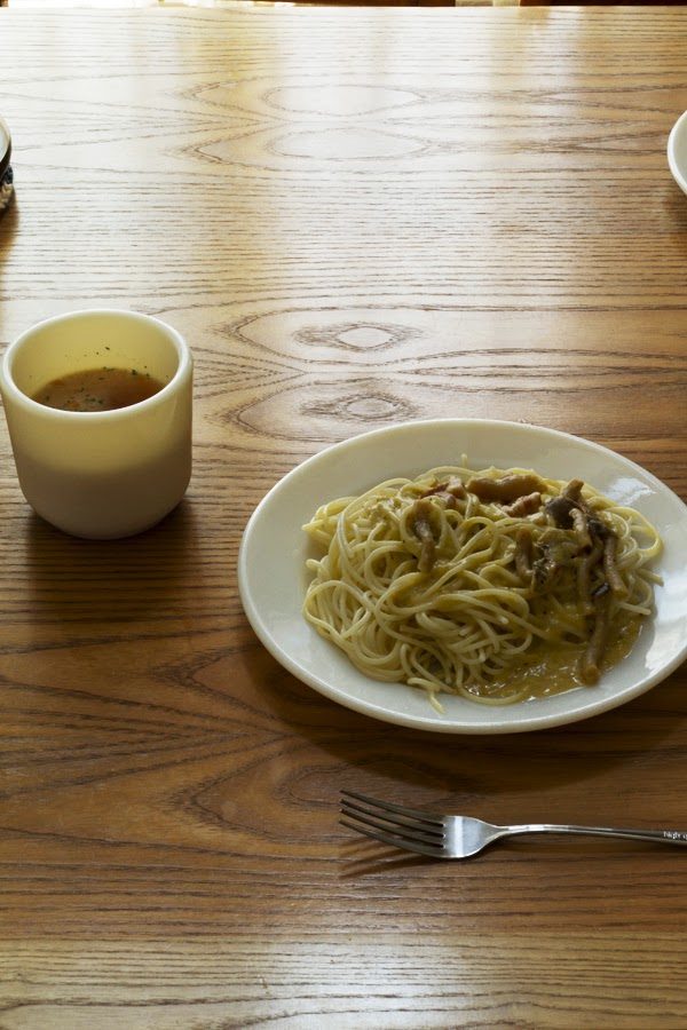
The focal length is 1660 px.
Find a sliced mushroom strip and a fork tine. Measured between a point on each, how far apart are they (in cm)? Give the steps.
Sliced mushroom strip: pixel (424, 533), depth ~ 83.0 cm
Fork tine: pixel (395, 840), depth ~ 72.6 cm
Offset in the image plane ~ 13.4 cm
Depth offset = 83.0 - 72.6 = 10.4 cm
Total distance = sqrt(offset in the image plane**2 + depth offset**2) = sqrt(13.4**2 + 10.4**2) = 17.0 cm
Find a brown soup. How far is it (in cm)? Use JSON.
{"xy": [99, 389], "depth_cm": 85.6}
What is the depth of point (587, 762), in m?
0.765
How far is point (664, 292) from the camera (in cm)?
108.1
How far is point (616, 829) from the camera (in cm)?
73.4
